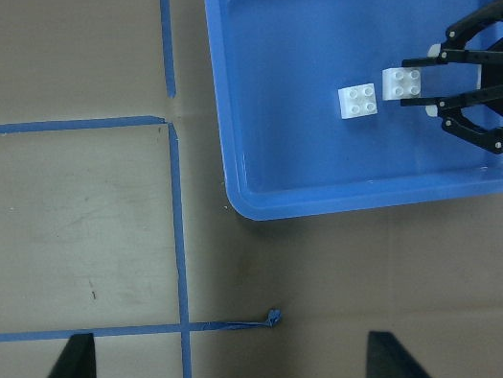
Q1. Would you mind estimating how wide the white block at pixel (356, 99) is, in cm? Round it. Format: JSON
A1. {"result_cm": 4}

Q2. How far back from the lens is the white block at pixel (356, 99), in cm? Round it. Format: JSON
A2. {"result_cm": 47}

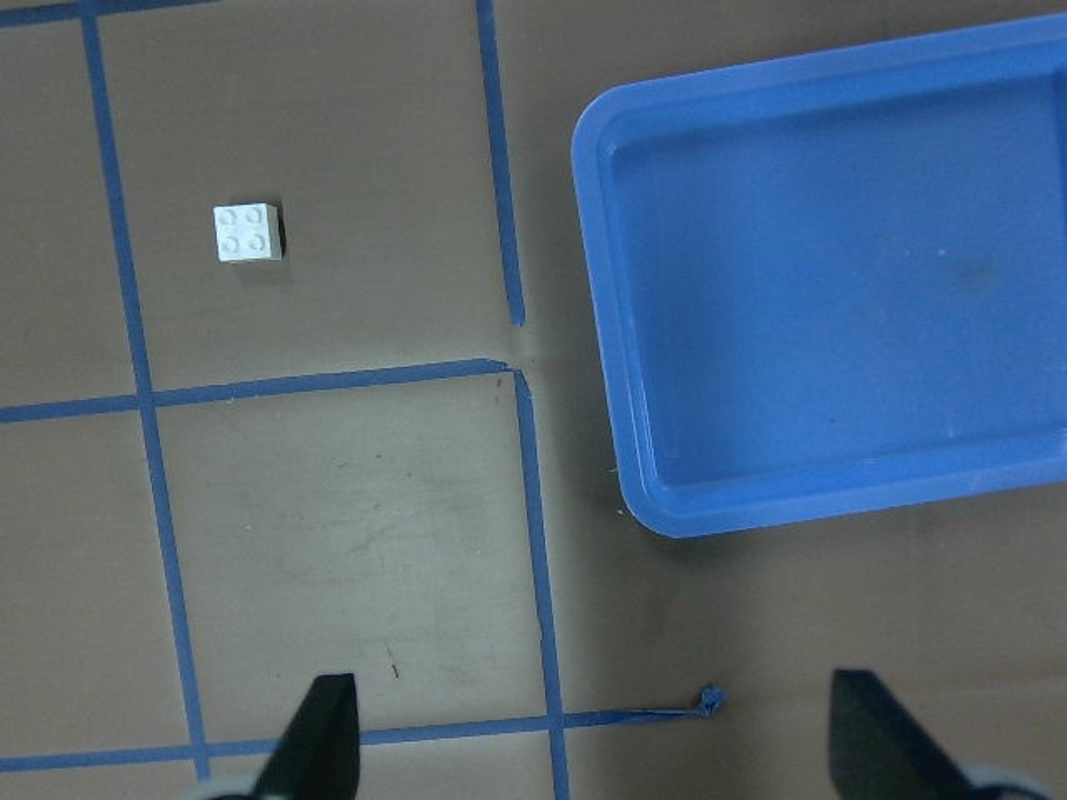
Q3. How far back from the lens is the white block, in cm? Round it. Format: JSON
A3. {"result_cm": 47}

